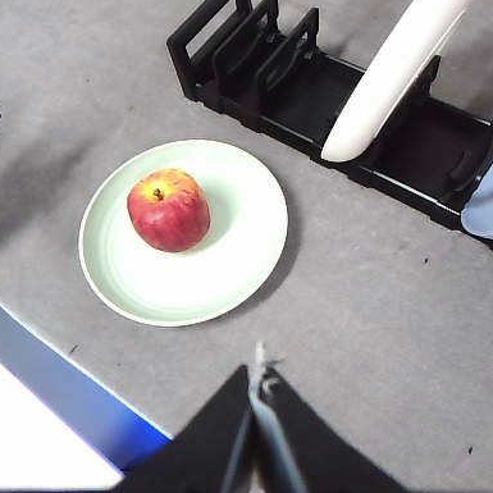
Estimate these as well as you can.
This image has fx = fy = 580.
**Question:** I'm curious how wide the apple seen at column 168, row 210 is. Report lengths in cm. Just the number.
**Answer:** 6.8

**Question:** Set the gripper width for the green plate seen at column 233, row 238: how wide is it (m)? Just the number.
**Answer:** 0.201

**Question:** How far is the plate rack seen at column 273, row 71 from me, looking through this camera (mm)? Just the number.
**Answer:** 577

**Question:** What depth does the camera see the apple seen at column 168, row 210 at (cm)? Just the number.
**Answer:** 49.5

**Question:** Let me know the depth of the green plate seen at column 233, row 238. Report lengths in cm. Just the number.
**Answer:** 55.0

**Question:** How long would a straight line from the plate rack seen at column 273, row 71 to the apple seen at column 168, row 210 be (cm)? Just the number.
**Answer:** 19.2

